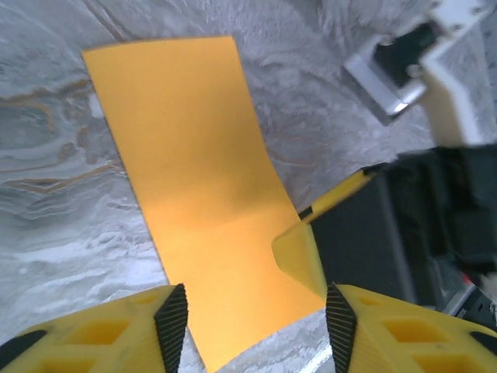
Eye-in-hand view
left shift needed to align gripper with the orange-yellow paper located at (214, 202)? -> Yes.
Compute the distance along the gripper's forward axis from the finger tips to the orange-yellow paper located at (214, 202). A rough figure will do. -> 0.10 m.
